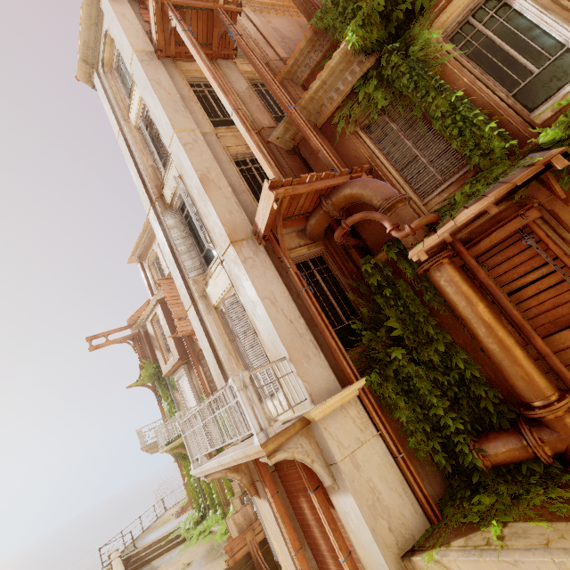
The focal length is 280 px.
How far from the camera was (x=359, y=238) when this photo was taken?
26.8 ft

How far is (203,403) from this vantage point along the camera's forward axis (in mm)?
5699

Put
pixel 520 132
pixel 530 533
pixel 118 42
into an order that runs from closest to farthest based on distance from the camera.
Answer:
pixel 530 533 < pixel 520 132 < pixel 118 42

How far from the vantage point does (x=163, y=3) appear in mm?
8094

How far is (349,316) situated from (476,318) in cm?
274

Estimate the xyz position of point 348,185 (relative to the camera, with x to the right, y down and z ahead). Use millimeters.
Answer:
(1390, -2168, 6223)

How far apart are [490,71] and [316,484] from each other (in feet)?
28.8

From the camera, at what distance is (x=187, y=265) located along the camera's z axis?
27.4 ft

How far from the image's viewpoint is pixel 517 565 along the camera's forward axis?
3396 mm

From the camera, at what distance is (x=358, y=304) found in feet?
23.4

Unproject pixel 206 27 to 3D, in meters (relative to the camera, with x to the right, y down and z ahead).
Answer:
(-2.54, -8.32, 9.20)

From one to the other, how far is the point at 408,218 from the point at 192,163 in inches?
213

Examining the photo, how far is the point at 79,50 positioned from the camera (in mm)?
11641

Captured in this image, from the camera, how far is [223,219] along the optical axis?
673 cm

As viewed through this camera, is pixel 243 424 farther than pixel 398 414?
No

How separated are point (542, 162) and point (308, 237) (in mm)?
4548

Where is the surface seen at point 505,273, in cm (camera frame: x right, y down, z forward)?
(424, -21, 548)

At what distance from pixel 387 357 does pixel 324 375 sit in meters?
1.36

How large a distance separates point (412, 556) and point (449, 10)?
1000 cm

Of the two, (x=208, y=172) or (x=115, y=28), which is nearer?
(x=208, y=172)

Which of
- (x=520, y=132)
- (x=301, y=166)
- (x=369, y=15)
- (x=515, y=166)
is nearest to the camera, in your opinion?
(x=515, y=166)

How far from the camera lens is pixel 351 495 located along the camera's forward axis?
4656mm

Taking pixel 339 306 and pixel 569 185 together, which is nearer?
pixel 569 185
